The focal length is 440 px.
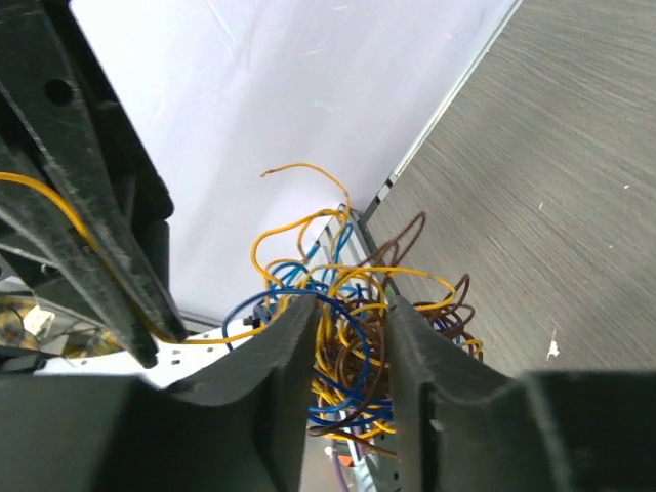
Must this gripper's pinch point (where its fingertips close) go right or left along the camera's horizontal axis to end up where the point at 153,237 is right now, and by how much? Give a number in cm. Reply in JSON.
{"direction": "left", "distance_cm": 7.5}

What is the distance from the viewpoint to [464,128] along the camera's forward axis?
488 mm

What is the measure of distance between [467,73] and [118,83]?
0.418 m

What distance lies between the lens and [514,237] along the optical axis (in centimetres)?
37.5

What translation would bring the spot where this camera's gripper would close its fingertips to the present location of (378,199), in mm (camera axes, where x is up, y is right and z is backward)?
(87, 67, -491)

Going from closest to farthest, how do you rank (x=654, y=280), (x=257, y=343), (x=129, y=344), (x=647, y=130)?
(x=257, y=343) → (x=129, y=344) → (x=654, y=280) → (x=647, y=130)

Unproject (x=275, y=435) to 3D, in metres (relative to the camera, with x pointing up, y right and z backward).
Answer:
(-0.027, -0.008, -0.064)

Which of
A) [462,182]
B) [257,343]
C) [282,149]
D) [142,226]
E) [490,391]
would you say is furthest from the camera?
[282,149]

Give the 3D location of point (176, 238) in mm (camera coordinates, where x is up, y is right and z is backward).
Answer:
(11, -221, -669)

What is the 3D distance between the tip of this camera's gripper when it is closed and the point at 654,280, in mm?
230

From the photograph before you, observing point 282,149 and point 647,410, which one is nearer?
point 647,410

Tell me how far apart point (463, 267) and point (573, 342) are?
135mm

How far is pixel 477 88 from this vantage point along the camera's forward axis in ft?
1.618

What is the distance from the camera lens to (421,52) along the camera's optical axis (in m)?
0.587

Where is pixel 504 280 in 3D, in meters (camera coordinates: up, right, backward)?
(-0.029, 0.151, -0.368)

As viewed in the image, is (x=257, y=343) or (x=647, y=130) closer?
(x=257, y=343)

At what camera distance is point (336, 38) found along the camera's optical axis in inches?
21.88

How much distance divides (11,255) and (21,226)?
0.048m

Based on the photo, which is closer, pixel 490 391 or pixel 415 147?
pixel 490 391

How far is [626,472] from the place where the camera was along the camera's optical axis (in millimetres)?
28

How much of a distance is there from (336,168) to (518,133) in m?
0.297

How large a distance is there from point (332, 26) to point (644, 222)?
421 mm

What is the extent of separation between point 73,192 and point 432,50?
562 millimetres

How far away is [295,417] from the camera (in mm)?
84

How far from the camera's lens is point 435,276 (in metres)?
0.445

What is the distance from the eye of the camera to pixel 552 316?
31.7 cm

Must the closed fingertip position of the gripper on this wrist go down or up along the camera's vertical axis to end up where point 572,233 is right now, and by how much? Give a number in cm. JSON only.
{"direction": "up", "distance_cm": 3.0}
